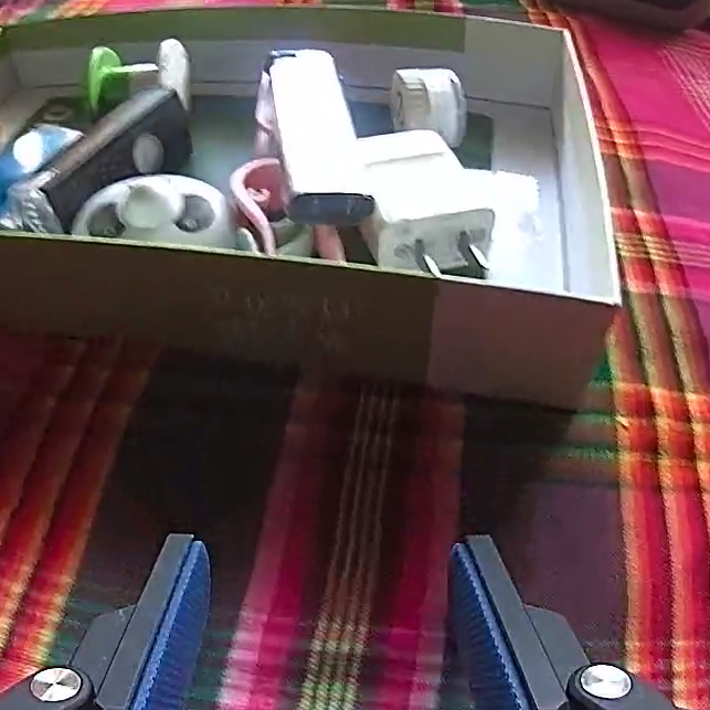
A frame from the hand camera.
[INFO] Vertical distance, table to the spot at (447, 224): 1.8 cm
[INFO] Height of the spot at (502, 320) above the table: 2.7 cm
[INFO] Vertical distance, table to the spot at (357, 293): 2.9 cm
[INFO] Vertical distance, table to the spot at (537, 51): 2.8 cm
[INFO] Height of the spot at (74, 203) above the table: 2.1 cm
